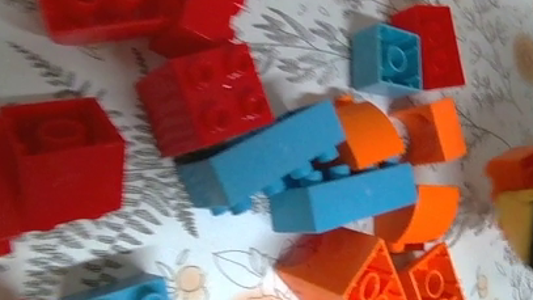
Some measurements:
If you stood beside the camera facing the same way as the lens, which side is the light blue brick located at 384,50 on, right or left?
a. right b. left
a
Once the photo is flipped top to bottom, which side of the frame holds the light blue brick located at 384,50, left or right?
a. right b. left
a
